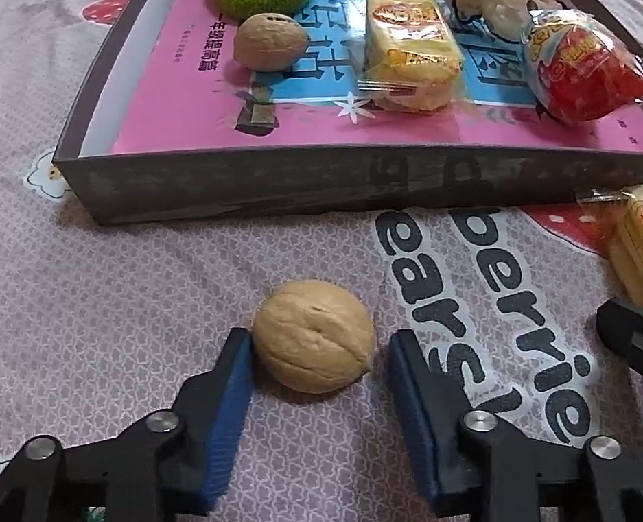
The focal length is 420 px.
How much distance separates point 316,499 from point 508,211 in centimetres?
12.7

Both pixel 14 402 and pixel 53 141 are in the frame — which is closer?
pixel 14 402

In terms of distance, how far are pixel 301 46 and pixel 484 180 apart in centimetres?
10.4

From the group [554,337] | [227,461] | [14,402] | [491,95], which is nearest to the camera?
[227,461]

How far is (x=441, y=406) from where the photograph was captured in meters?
0.088

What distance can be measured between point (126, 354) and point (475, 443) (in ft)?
0.343

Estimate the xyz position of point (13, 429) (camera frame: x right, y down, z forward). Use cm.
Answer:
(-9.9, 5.7, 10.3)

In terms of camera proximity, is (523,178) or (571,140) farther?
(571,140)

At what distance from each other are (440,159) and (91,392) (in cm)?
13.8

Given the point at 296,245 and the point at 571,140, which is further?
the point at 571,140

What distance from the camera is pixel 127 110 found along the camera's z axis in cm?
17.4

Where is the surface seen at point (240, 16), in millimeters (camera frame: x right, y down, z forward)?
(-47, -140, 212)

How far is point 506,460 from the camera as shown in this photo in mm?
67

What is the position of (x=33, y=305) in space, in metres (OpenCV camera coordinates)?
(-0.104, 0.018, 0.127)

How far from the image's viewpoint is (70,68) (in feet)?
0.649

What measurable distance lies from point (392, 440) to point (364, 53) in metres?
0.180

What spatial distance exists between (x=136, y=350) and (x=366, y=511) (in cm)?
8.4

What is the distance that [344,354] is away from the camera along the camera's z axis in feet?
0.363

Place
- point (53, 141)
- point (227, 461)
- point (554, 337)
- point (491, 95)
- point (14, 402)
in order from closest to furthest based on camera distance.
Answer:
point (227, 461), point (14, 402), point (554, 337), point (53, 141), point (491, 95)

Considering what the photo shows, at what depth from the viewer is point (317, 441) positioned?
11.3 cm

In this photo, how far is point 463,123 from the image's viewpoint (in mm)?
178

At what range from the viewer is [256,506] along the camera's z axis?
10.1cm

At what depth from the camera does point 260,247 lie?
14.9cm
